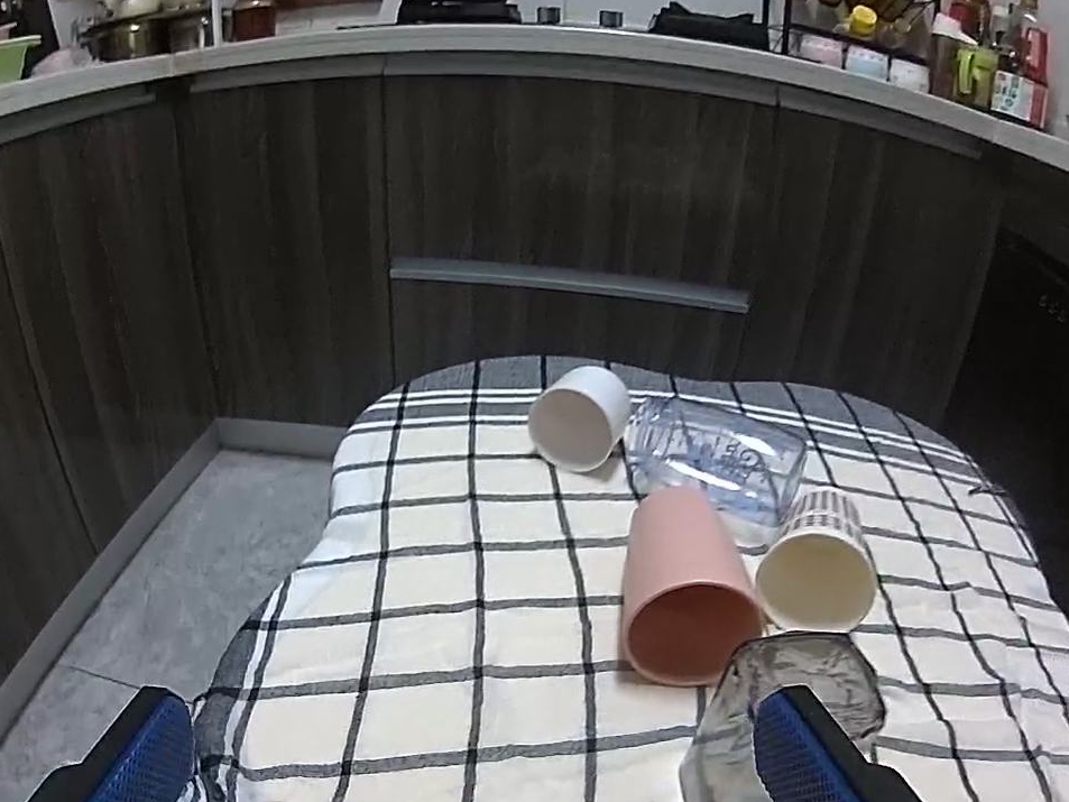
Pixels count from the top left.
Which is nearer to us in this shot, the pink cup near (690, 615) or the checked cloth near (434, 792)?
the checked cloth
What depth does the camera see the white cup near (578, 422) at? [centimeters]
about 49.8 centimeters
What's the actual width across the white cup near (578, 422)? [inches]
about 3.3 inches
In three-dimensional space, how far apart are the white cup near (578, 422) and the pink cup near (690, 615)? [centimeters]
about 19.0 centimeters
